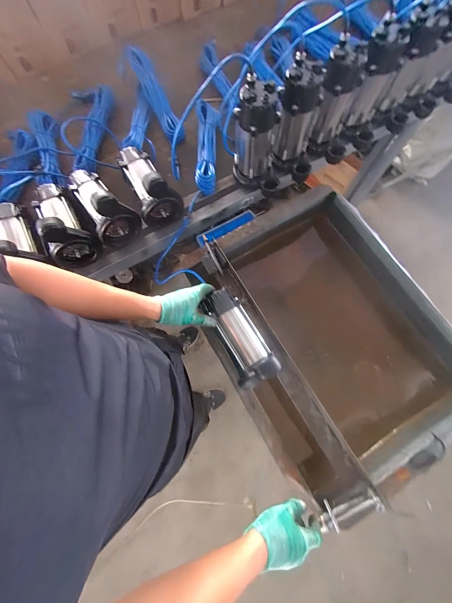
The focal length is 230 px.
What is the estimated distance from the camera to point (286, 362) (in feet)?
1.85

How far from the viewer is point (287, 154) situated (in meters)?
0.68

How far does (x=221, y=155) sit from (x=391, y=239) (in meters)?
1.53

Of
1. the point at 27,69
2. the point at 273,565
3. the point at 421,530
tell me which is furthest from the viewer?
the point at 421,530

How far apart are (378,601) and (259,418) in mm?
1403

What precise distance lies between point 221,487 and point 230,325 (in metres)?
1.06

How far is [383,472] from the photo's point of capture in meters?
0.54

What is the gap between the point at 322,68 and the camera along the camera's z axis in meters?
0.56

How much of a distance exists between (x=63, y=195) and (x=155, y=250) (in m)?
0.27

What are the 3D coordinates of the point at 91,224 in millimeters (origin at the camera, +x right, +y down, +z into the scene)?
(-376, -214, 639)

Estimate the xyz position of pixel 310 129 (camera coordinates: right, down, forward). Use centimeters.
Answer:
(24.1, -49.2, 65.6)

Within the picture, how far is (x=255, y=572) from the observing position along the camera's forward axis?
35.5cm

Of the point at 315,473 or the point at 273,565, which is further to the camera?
the point at 315,473

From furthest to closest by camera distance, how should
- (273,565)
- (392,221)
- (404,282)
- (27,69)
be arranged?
(392,221), (27,69), (404,282), (273,565)

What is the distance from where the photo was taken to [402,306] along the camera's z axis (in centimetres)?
68.7

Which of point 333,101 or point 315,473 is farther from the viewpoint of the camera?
point 315,473

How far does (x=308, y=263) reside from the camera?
1.16 meters

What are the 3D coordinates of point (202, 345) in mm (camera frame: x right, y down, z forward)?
(-144, 272, 1405)

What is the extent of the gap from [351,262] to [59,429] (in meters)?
1.17

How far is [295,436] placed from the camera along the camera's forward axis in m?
0.76

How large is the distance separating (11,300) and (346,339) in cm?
83.5

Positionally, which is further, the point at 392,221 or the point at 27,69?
the point at 392,221

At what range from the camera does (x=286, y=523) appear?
1.318 feet
